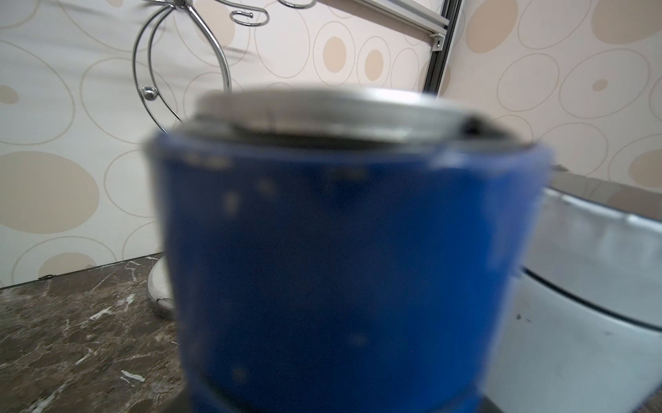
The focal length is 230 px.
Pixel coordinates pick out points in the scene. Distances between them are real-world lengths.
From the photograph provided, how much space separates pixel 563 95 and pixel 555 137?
74mm

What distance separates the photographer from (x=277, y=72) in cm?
41.6

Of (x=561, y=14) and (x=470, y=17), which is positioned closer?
(x=561, y=14)

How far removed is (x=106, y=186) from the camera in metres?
0.336

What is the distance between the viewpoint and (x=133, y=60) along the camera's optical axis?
1.003 ft

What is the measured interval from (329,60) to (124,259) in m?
0.494

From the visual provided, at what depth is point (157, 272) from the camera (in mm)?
307

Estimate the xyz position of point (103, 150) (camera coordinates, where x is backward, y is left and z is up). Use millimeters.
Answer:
(-321, 313, 73)

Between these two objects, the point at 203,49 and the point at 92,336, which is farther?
the point at 203,49

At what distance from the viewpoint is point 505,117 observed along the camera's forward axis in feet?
1.722

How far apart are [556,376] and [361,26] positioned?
555 mm

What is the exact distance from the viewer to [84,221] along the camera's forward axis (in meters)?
0.335

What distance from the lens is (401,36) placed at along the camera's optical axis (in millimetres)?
533

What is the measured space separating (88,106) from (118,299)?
235 mm

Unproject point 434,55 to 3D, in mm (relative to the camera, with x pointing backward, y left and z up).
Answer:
(-603, -279, 369)

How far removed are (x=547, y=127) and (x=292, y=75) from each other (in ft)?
1.718

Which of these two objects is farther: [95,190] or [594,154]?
[594,154]

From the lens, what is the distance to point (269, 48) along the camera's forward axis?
1.293 ft

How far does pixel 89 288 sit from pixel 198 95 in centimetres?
28.5

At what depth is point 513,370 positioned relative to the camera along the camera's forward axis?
0.095m

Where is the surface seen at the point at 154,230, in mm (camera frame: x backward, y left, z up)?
(-390, 294, -39)

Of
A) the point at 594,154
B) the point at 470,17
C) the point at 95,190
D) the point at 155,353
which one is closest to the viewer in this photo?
the point at 155,353

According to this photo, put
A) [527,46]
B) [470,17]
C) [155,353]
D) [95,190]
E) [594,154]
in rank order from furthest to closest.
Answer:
[470,17], [527,46], [594,154], [95,190], [155,353]
